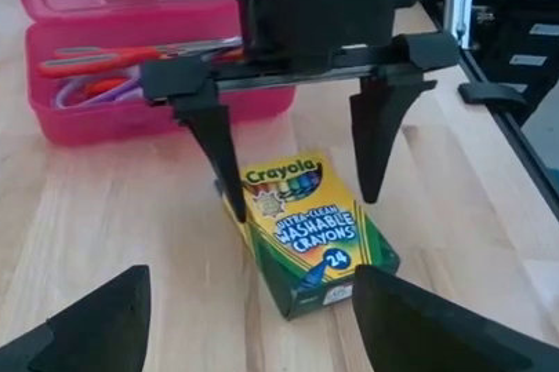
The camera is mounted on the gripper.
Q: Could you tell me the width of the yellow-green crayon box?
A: Probably around 0.074 m.
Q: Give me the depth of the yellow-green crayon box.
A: The yellow-green crayon box sits about 0.269 m away.
